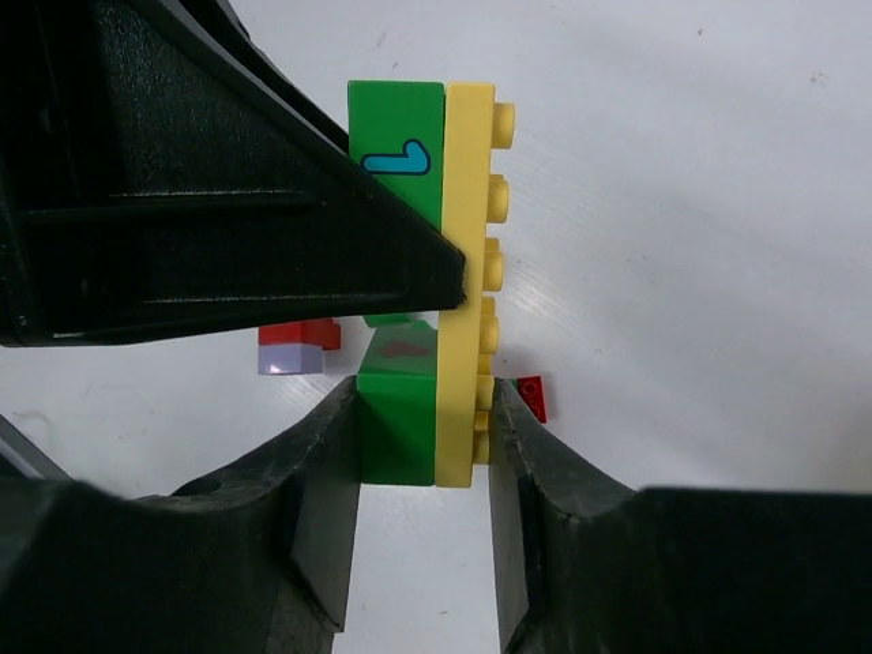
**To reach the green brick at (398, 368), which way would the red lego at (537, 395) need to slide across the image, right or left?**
left

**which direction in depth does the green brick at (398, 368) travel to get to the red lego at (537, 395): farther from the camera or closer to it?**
farther

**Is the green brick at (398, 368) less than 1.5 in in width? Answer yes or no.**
Yes.

